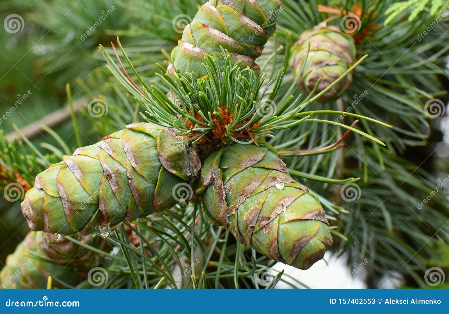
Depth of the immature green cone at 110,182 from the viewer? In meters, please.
Relative to the camera, the immature green cone at 110,182 sits at a depth of 0.20 meters.

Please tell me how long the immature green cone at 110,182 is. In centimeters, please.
The length of the immature green cone at 110,182 is about 6 centimeters.

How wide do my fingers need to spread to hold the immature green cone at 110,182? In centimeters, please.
Edge to edge, the immature green cone at 110,182 spans 3 centimeters.

